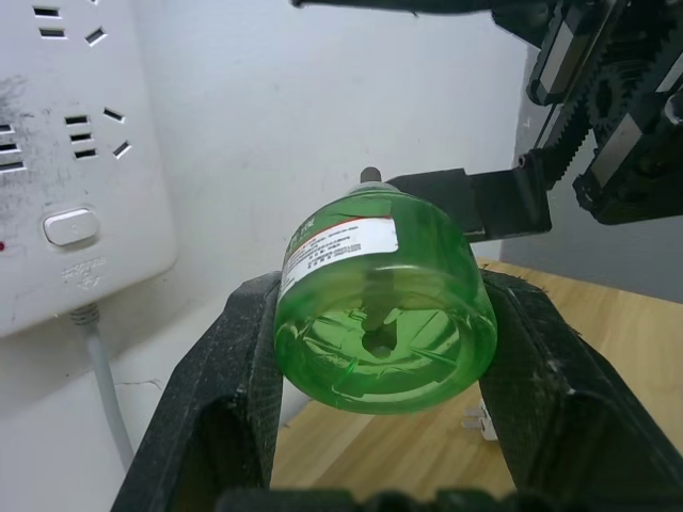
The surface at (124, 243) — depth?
Maybe 18.5 centimetres.
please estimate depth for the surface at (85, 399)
20.9 centimetres from the camera.
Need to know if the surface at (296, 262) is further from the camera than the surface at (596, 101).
no
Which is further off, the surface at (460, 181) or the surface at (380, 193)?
The surface at (460, 181) is deeper.
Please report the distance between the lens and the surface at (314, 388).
About 8.2 centimetres from the camera.
